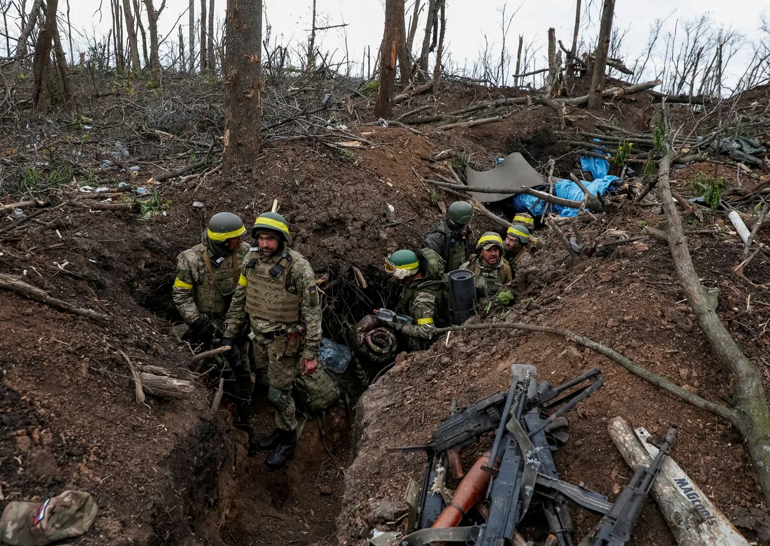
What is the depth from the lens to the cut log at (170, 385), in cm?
372.3
